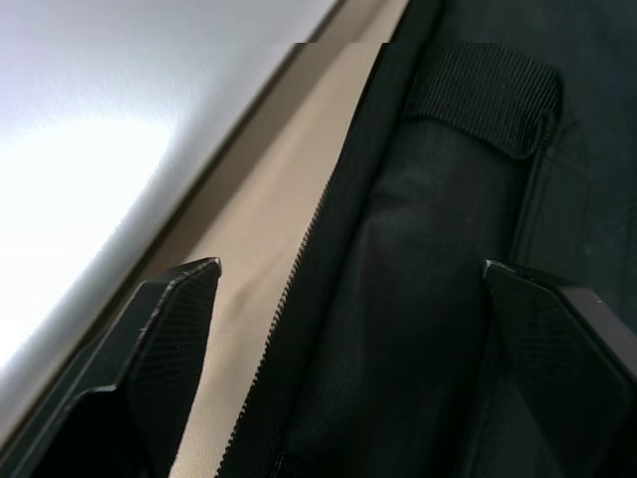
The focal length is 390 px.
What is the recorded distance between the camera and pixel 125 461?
2.41 inches

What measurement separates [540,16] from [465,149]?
0.07 metres

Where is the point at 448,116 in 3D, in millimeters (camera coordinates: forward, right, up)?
(120, 40, 37)

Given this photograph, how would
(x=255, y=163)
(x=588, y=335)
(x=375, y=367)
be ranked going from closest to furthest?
(x=588, y=335)
(x=375, y=367)
(x=255, y=163)

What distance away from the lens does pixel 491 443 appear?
0.299ft

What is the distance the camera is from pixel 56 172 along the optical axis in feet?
0.34

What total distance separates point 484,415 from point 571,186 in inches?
2.86

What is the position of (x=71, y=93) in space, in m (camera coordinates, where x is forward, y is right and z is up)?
(0.104, -0.066, 0.038)

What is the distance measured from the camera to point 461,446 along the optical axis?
0.09 meters

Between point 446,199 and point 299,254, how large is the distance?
45 millimetres

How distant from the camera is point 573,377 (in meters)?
0.07

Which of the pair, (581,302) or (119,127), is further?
(119,127)

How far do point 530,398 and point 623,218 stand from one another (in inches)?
2.70

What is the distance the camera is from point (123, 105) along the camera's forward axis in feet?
0.36

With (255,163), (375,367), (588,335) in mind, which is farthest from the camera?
(255,163)

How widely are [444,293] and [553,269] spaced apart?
0.03m

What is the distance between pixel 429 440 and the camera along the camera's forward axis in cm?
9.4

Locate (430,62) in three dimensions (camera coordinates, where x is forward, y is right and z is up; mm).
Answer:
(130, 38, 57)

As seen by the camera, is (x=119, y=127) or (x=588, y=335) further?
(x=119, y=127)

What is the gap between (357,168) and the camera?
113mm

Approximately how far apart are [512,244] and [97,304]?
0.403ft

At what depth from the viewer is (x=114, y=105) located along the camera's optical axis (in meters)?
0.11
